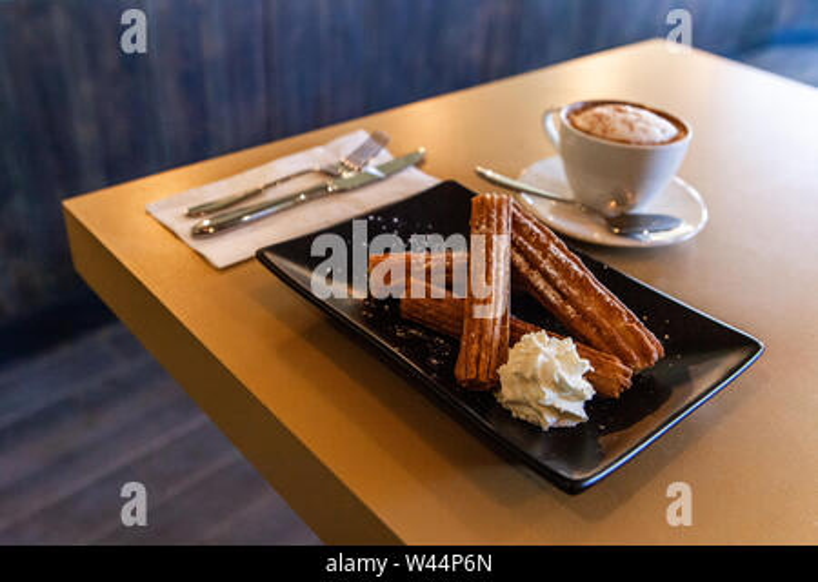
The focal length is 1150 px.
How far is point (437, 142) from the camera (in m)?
0.930
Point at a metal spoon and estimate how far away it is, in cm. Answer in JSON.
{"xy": [611, 220], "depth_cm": 81.0}
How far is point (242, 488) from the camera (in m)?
1.105
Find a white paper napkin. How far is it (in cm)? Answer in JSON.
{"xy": [293, 217], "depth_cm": 80.5}
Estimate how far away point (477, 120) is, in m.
0.976
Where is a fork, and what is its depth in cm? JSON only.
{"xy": [326, 170], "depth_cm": 85.9}
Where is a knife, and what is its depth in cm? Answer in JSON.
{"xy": [302, 197], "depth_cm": 81.8}
